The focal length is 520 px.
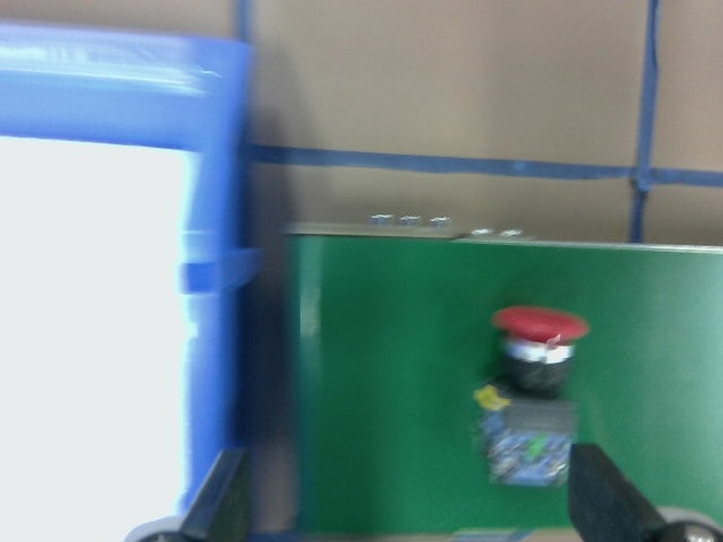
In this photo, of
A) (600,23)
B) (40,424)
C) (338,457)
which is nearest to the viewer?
(338,457)

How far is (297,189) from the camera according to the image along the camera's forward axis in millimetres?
313

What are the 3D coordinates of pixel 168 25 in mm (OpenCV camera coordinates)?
(-112, -142, 299)

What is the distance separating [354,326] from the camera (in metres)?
0.25

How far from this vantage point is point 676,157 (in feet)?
1.08

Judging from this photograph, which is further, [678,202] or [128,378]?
[678,202]

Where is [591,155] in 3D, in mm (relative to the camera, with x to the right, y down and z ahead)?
(141, -73, 326)

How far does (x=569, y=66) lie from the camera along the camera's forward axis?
319 mm

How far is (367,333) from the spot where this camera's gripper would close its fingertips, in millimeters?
95

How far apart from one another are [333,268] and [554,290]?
10.8 centimetres

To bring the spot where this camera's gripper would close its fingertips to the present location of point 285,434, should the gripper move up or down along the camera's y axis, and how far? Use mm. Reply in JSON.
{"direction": "down", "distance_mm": 41}

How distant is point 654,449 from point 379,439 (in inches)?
5.65

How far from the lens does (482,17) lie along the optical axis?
1.023 ft

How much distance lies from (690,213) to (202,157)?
0.990 feet

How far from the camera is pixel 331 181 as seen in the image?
315mm

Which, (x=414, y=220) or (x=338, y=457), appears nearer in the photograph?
(x=338, y=457)

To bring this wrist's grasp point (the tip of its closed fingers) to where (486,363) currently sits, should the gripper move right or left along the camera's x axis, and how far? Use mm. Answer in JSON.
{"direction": "right", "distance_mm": 47}

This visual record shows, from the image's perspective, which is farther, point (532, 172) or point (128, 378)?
point (532, 172)

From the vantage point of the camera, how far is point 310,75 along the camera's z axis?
12.11 inches

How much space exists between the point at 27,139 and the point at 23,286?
77 mm

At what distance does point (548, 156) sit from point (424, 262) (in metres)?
0.13

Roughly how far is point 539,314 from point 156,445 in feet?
0.70

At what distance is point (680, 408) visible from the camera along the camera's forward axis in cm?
26.9

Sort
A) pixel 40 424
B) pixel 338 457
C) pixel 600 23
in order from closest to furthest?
pixel 338 457 < pixel 40 424 < pixel 600 23

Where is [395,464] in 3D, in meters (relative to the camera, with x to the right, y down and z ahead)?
(0.015, 0.094, 0.258)

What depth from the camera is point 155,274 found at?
280 millimetres

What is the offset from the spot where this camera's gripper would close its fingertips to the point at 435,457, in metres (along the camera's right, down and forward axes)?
(0.023, 0.034, 0.099)
